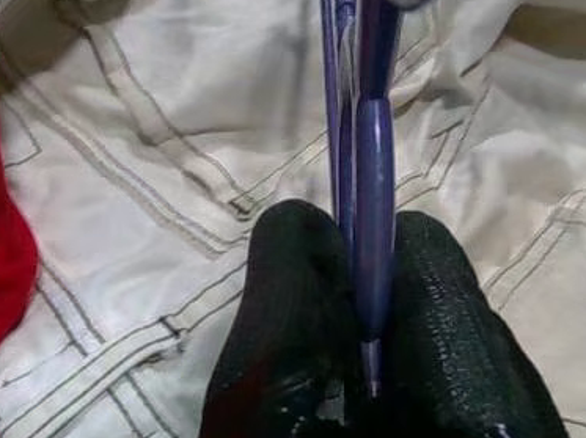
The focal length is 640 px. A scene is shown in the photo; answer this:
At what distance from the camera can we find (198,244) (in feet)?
0.695

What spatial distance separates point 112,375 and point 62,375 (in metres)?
0.015

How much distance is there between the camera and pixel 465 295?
71 mm

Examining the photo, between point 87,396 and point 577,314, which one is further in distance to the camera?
point 577,314

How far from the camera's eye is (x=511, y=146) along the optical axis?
0.258 metres

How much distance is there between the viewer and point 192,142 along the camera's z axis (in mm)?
261

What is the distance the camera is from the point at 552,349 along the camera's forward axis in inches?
7.46

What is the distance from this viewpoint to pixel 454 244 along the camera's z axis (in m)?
0.082

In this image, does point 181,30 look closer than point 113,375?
No

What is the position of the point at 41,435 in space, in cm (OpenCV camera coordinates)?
(-6.0, 5.2, 15.8)

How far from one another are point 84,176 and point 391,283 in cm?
18.6

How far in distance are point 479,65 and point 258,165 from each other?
0.366 feet

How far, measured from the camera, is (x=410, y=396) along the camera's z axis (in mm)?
63

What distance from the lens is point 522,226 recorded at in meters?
0.238

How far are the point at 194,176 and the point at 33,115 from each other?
0.069m

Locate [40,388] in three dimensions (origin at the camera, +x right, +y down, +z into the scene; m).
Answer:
(-0.065, 0.043, 0.168)

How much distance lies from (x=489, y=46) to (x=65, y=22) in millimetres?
182

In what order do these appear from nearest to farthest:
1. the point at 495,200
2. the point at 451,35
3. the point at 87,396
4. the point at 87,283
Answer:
the point at 87,396, the point at 87,283, the point at 495,200, the point at 451,35

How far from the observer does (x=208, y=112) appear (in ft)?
0.859

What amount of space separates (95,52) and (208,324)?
0.154m

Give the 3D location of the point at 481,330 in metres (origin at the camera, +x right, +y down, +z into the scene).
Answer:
(0.019, 0.012, 0.067)

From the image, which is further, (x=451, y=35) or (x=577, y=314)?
(x=451, y=35)

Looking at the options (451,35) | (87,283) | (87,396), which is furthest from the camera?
(451,35)
